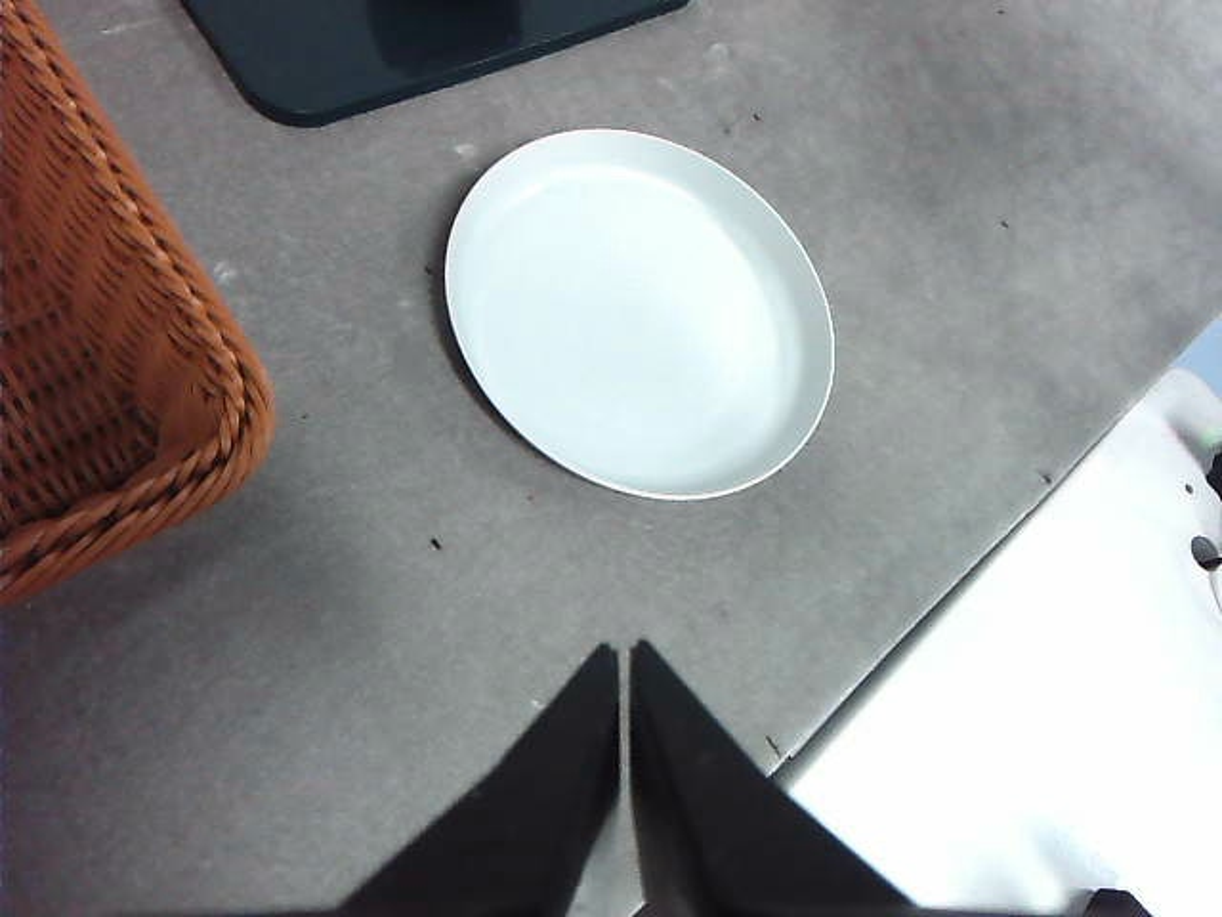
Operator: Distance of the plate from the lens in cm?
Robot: 40.7 cm
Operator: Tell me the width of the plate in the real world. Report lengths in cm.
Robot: 18.8 cm
